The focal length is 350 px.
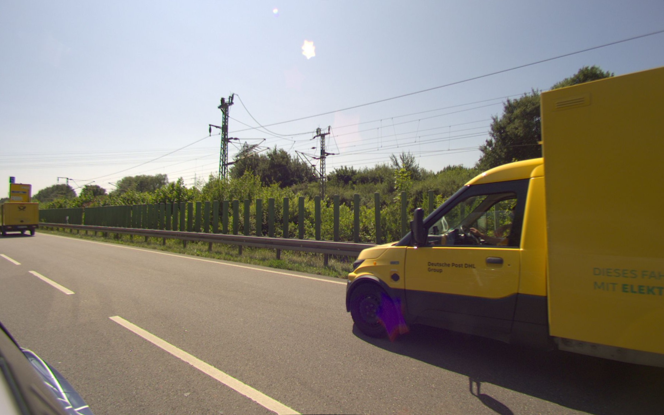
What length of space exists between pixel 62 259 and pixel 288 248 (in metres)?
8.11

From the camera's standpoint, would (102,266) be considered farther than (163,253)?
No

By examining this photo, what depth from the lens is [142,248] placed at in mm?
15387

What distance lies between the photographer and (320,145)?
39550mm

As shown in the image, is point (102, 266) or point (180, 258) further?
point (180, 258)

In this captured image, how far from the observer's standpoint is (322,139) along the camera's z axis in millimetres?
39478

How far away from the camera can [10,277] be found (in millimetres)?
8377

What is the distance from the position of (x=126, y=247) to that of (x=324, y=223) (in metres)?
9.49

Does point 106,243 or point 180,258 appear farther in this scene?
point 106,243

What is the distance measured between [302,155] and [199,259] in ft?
85.0

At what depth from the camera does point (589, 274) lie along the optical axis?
2.68m

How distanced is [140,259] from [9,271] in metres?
3.27

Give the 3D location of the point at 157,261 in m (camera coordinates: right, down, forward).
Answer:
(-5.34, 1.69, 10.89)

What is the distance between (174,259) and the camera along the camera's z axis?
11398 mm

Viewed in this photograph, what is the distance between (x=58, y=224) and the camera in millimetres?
28720

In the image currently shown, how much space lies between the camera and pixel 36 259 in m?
11.7

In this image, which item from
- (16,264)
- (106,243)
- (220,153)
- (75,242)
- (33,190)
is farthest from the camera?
(33,190)

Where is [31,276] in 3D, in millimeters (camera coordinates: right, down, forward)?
(-7117, 1650, 8321)

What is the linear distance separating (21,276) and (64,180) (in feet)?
226

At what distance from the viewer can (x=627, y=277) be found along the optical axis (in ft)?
8.40

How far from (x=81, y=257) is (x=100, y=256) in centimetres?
70

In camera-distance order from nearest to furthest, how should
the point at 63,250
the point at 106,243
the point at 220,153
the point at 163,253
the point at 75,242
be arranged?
the point at 163,253 → the point at 63,250 → the point at 106,243 → the point at 75,242 → the point at 220,153

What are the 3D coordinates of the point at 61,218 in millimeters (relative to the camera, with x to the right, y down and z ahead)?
(-21805, 993, 28335)
